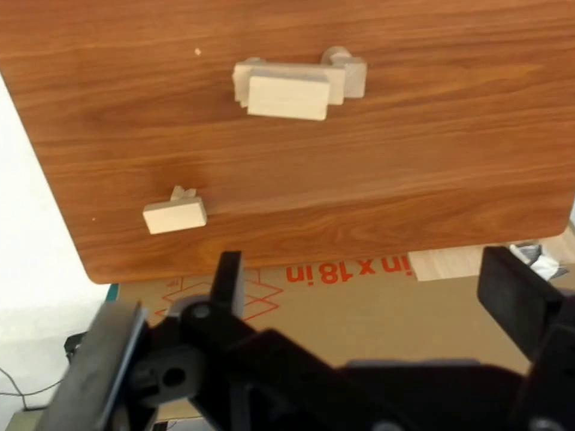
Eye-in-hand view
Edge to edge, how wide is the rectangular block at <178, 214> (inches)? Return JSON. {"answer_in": 1.2}
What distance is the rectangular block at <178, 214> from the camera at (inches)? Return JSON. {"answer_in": 17.6}
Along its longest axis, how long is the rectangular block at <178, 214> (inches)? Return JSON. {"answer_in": 2.4}
